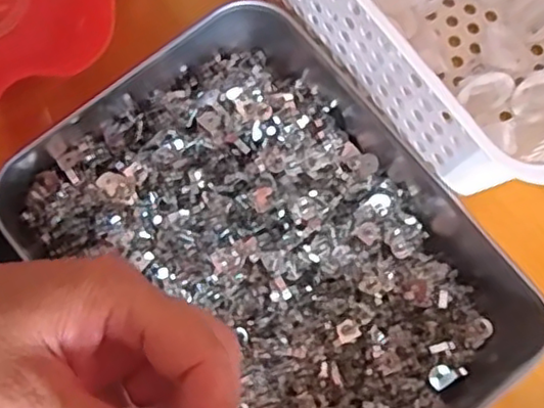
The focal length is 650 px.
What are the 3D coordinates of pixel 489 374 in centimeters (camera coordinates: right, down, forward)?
(11.2, 8.9, 35.3)

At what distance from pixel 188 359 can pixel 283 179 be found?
0.188 metres

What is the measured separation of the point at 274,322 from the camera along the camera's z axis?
364 mm

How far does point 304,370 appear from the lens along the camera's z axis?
36.0 centimetres

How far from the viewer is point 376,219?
37.1cm

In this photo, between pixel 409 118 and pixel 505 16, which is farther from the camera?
pixel 505 16

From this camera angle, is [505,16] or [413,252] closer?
[413,252]

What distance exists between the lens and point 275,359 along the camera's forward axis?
1.183 ft

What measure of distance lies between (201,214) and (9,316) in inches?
7.68

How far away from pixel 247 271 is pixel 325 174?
70mm

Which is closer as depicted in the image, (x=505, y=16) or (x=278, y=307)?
(x=278, y=307)

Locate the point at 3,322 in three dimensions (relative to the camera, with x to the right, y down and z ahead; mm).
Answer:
(-77, 34, 176)

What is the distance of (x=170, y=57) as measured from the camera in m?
0.368

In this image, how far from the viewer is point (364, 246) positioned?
37.0cm

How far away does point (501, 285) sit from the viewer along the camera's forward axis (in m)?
0.370

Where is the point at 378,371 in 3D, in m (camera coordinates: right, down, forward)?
(0.057, 0.091, 0.359)

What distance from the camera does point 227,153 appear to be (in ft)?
1.212

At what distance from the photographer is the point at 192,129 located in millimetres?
373

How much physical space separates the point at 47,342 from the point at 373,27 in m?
0.209

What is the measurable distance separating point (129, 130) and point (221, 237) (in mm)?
83

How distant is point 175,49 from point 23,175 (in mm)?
111
